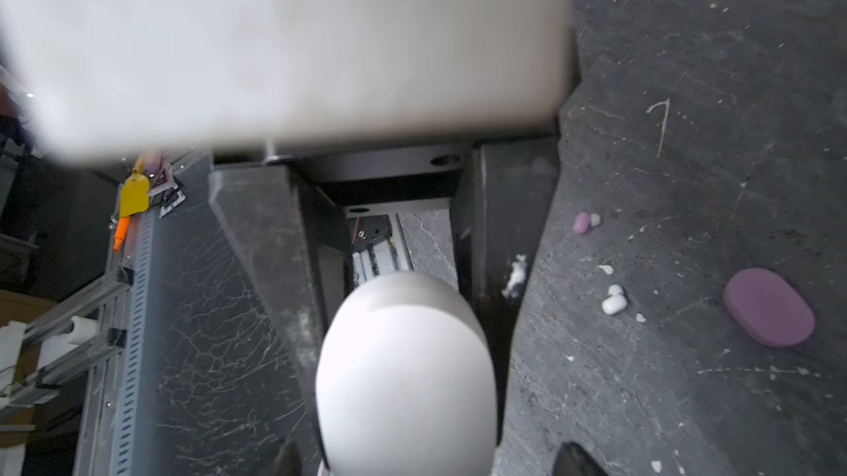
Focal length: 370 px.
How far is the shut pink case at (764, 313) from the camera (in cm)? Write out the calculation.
Physical size: about 4.8 cm
Endpoints: (746, 332), (792, 286)
Apparent size = sqrt((792 - 746)^2 + (332 - 286)^2) = 65 px
Depth = focal length * physical size / apparent size = 370 * 4.8 / 65 = 27.3 cm
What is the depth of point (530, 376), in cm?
36.0
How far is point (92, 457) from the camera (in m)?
0.547
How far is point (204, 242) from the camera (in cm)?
62.2
